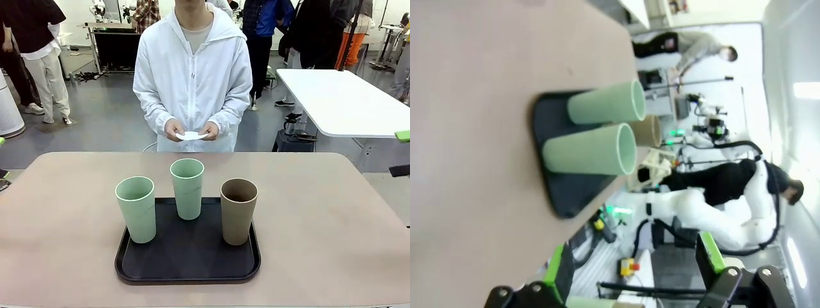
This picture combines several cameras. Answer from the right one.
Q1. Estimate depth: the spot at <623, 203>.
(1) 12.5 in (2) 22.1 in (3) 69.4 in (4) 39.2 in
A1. 4

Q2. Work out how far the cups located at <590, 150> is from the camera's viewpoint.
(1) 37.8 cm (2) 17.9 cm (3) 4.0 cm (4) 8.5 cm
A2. 1

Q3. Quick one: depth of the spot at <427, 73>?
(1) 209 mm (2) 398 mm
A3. 1

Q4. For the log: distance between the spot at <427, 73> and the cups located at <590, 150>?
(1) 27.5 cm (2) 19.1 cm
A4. 1

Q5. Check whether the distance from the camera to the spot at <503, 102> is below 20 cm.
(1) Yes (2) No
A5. 2

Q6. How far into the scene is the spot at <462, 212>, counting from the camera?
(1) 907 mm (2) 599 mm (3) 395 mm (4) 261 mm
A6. 4

